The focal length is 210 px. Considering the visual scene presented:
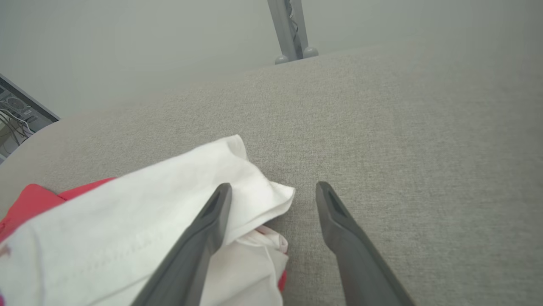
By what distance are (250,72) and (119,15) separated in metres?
0.478

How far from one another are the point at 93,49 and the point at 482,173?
34.44 inches

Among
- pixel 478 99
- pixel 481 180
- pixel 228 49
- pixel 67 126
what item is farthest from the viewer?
pixel 228 49

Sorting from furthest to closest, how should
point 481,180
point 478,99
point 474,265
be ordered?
1. point 478,99
2. point 481,180
3. point 474,265

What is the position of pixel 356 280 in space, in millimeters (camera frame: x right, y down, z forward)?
(26, 34, 64)

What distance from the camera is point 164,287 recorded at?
0.184 feet

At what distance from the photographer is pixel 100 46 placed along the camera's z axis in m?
0.580

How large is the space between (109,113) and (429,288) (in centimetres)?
48.9

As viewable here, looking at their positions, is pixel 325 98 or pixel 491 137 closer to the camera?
pixel 491 137

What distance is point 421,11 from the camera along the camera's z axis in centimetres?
42.9

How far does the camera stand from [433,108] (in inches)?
6.62

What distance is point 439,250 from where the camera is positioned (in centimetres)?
11.2

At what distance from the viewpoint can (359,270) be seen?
6.6 cm

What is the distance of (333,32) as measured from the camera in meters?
0.496

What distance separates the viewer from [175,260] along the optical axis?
6.3 centimetres

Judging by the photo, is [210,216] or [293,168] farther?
[293,168]

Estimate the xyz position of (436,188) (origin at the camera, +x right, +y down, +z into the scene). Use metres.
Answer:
(0.105, 0.012, 0.131)

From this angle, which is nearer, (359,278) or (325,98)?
(359,278)

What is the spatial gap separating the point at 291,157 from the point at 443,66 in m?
0.174

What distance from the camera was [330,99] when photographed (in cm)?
20.9

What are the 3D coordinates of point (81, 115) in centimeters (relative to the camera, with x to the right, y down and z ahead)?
(-39.6, -11.6, 42.6)

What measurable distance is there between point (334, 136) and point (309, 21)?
1.474ft

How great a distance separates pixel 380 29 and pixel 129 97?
2.591 feet
